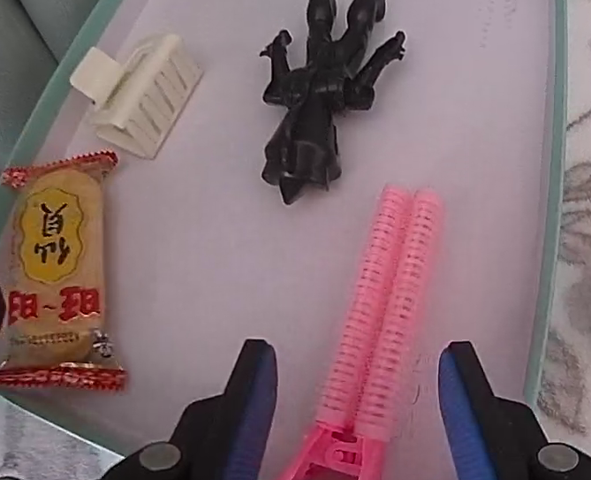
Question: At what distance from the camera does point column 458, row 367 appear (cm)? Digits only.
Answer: 10.5

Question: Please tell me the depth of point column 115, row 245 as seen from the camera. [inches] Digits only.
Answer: 9.0

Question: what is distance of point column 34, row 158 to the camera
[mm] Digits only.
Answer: 243

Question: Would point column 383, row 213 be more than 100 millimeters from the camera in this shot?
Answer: Yes

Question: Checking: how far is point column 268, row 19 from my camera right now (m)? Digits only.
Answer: 0.258

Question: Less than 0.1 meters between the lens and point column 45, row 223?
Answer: No

